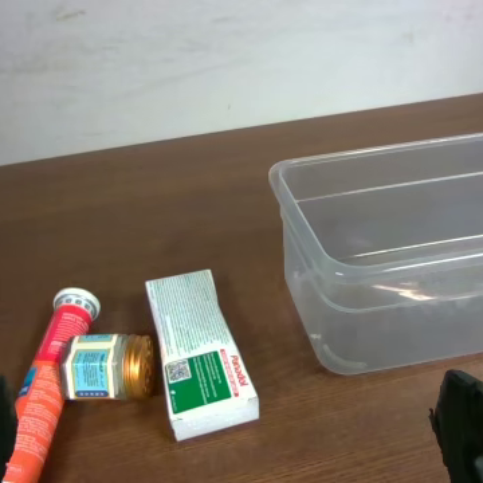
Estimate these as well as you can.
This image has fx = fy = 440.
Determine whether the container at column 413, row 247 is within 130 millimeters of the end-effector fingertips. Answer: no
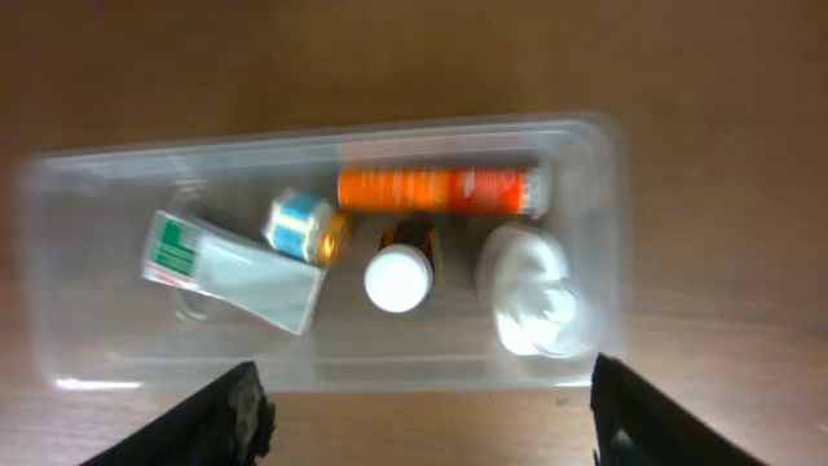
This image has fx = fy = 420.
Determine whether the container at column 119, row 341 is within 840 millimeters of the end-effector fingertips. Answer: yes
